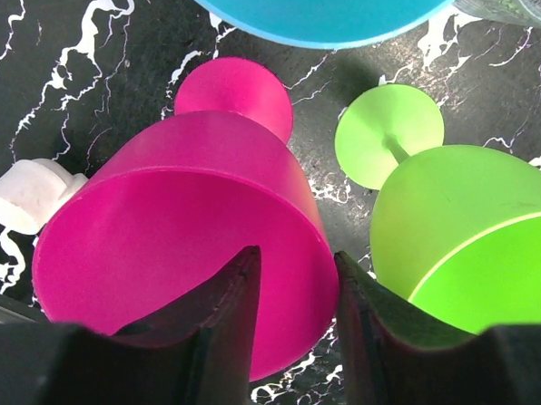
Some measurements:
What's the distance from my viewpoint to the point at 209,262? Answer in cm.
16.4 cm
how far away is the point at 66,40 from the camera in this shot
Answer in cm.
23.5 cm
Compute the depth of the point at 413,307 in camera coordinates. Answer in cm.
8.8 cm
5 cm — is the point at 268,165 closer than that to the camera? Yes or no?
No
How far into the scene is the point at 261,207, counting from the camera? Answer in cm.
17.1 cm
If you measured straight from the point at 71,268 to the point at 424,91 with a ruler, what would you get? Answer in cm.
22.1 cm
